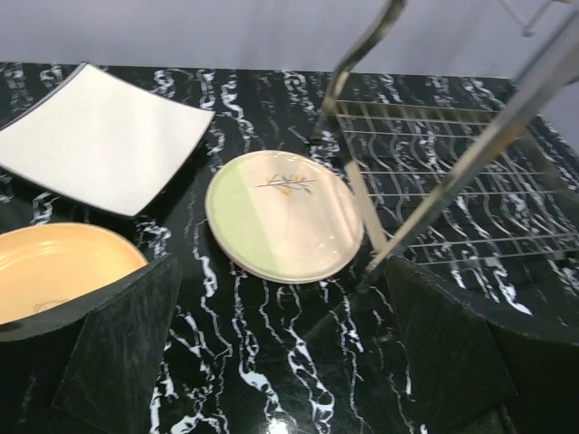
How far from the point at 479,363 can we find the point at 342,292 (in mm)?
376

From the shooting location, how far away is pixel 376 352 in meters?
0.42

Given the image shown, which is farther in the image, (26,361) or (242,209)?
(242,209)

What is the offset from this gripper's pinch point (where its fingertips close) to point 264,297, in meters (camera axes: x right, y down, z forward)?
(-0.029, 0.072, 0.273)

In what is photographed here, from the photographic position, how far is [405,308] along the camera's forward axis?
0.418 feet

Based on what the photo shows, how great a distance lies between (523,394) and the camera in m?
0.07

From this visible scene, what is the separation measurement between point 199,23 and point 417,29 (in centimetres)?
42.8

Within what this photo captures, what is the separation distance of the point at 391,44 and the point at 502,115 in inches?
21.97

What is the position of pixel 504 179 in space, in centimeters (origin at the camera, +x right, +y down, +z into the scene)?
(39.9, -7.6, 65.3)

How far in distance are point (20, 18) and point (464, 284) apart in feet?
2.41

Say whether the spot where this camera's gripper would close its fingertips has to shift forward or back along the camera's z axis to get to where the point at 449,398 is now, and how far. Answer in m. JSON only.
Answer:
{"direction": "back", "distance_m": 0.056}

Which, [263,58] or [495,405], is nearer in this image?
[495,405]

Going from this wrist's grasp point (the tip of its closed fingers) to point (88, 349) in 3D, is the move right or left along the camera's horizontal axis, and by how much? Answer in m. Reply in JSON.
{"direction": "left", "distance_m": 0.044}

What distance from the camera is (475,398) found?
0.266 feet

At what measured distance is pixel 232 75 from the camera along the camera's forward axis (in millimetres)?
639

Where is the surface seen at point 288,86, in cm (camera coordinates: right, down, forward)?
(-0.5, -25.1, 65.9)

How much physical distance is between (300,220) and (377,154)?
218 millimetres

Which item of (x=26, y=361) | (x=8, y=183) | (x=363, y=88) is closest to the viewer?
(x=26, y=361)

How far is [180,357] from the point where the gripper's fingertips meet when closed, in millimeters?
273

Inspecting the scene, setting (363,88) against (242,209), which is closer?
(242,209)

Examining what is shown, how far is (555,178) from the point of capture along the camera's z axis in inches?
27.15

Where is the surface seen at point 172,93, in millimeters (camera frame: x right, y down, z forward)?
(-195, -209, 578)

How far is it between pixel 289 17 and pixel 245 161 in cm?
28.8

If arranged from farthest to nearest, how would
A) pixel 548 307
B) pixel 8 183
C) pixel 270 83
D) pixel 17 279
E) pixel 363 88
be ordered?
pixel 363 88
pixel 270 83
pixel 548 307
pixel 8 183
pixel 17 279

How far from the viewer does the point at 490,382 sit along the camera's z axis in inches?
2.94

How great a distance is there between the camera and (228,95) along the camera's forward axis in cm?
60.7

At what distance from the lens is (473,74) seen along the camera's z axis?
2.767 feet
